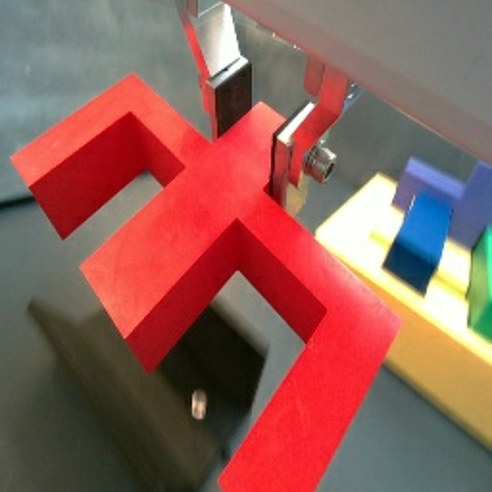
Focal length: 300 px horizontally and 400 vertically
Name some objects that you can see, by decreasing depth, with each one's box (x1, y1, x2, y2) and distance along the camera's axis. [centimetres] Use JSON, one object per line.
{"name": "purple block", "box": [392, 158, 463, 211], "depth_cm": 34.8}
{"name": "purple block", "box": [450, 161, 492, 250], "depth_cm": 32.5}
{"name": "blue block", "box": [382, 192, 452, 294], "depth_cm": 24.5}
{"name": "green block", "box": [467, 225, 492, 342], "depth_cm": 24.2}
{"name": "yellow wooden board", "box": [317, 175, 492, 450], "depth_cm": 23.8}

